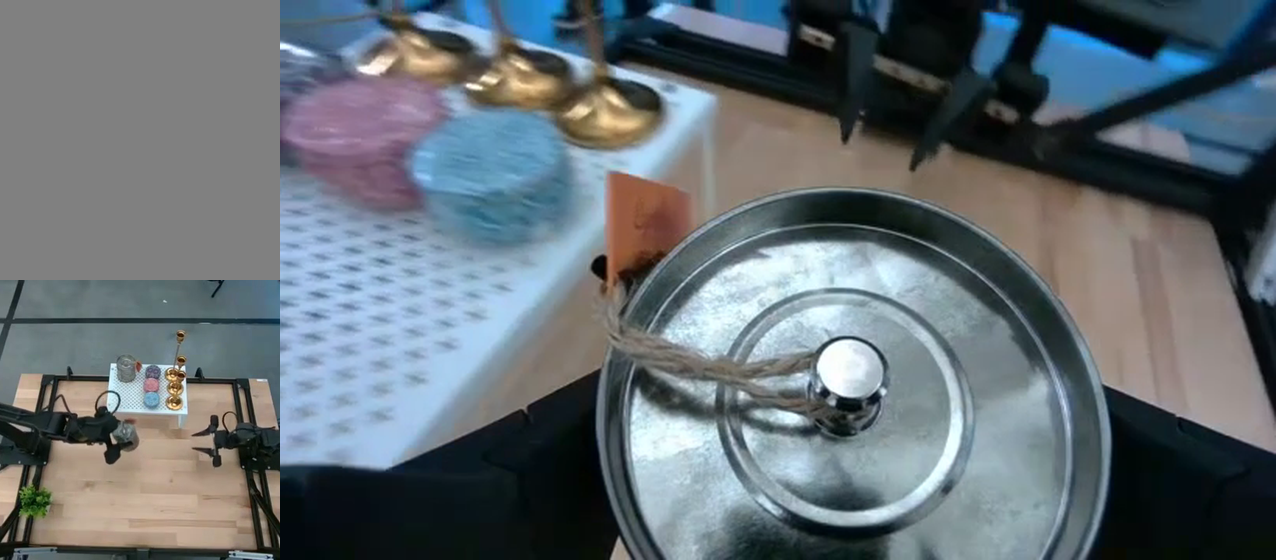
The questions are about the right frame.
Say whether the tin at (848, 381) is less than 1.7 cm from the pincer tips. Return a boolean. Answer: false
